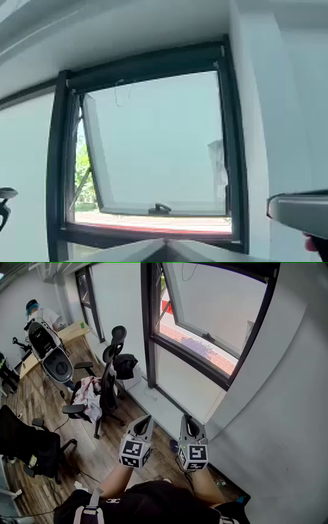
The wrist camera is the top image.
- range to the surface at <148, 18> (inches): 27
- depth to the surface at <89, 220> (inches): 39
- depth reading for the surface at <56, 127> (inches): 35
